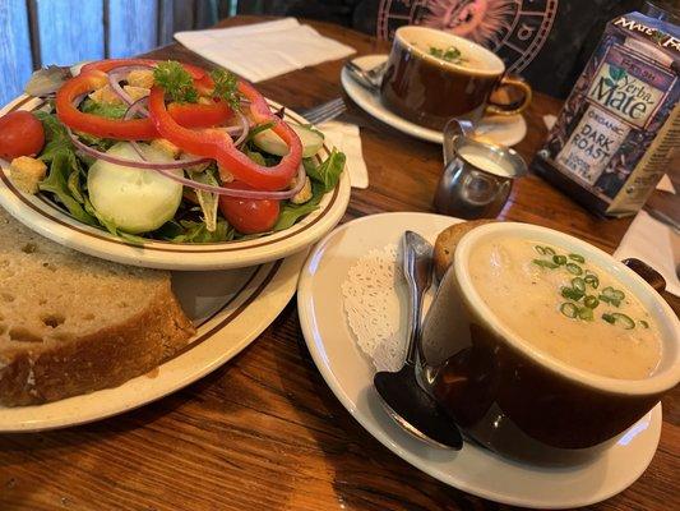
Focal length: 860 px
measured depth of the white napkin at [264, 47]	0.796 m
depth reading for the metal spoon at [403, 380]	0.428 m
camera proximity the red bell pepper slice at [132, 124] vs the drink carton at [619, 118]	The red bell pepper slice
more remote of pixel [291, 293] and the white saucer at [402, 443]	Pixel [291, 293]
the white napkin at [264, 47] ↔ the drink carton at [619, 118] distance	0.331 m
